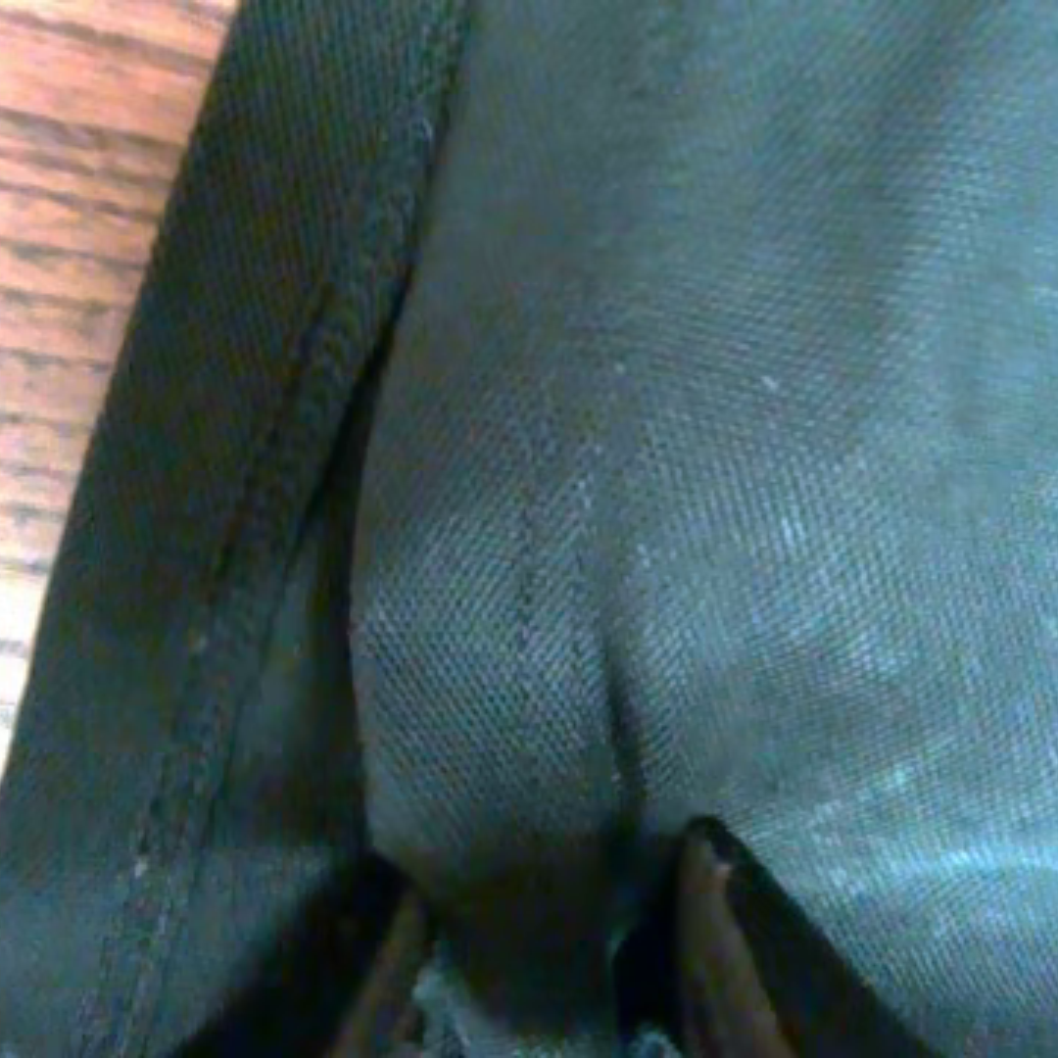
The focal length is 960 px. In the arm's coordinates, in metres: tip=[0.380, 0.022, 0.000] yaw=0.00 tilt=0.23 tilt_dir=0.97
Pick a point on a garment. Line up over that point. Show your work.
Garment: pixel (803, 436)
Spot straight below the gripper: (556, 869)
Offset right in the image ≈ 0.022 m
Offset up in the image ≈ 0.043 m
Image right, in the arm's axes = (cos(yaw), sin(yaw)) = (cos(0.00), sin(0.00)) = (1.000, 0.000)
Image up, in the arm's axes = (-sin(yaw), cos(yaw)) = (0.000, 1.000)
Move = offset right * image right + offset up * image up = 0.022 * (1.000, 0.000) + 0.043 * (0.000, 1.000) = (0.022, 0.043) m
Target = tip + move = (0.380, 0.022) + (0.022, 0.043) = (0.402, 0.065) m
Distance to move = sqrt(0.022^2 + 0.043^2) = 0.048 m
Already lined up (within 0.02 m)? 0.048 >= 0.02, so no
